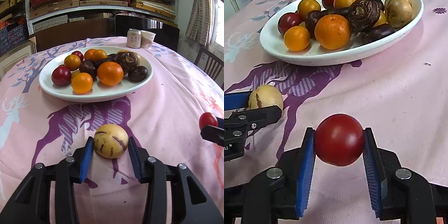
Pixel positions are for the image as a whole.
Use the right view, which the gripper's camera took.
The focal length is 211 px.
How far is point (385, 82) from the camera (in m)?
0.22
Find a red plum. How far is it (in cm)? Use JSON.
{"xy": [339, 138], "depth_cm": 10.5}
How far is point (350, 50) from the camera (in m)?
0.21
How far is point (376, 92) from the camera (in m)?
0.21
